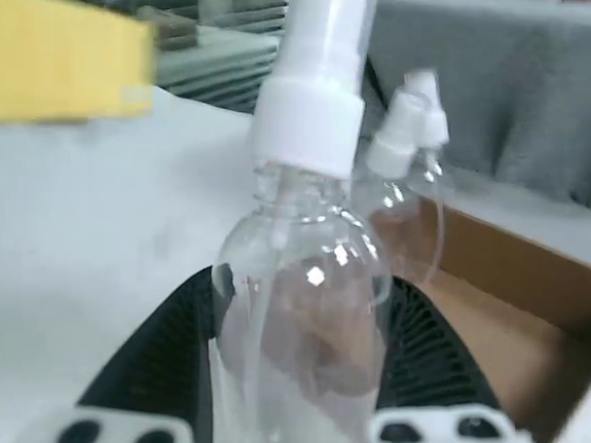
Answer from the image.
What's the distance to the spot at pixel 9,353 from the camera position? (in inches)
I'd estimate 11.2 in.
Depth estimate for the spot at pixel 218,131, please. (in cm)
It's roughly 62.8 cm from the lens.
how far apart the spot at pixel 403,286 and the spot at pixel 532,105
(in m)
My estimate is 0.254 m.
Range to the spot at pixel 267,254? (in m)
Approximately 0.105 m.
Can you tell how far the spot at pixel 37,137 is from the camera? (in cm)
The camera is 59.6 cm from the spot at pixel 37,137.
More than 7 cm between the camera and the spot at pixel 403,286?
yes
